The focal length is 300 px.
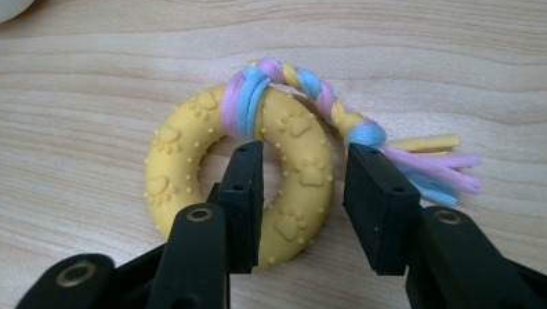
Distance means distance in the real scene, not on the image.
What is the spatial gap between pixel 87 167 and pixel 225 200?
0.09 meters

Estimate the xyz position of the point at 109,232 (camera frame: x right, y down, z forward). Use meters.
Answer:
(-0.065, 0.031, 0.121)

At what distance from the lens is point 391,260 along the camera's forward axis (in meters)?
0.07

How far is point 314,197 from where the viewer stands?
8.9cm

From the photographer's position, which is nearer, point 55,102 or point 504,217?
point 504,217

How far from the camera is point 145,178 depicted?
0.10 m

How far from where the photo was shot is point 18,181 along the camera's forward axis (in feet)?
0.42

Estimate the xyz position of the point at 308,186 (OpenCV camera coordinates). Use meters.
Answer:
(0.011, 0.010, 0.090)

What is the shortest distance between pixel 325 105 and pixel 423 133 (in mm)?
49

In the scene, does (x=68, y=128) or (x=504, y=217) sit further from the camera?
(x=68, y=128)

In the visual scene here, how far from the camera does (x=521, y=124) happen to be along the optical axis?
0.12 m

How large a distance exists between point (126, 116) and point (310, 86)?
8.4cm

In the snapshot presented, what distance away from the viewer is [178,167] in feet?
0.32

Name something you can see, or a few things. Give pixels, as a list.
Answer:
- yellow ring (177,163)

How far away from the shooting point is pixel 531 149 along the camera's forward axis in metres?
0.12

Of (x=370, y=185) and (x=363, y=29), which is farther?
(x=363, y=29)

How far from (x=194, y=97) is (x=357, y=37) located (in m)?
0.08

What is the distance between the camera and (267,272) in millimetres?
111
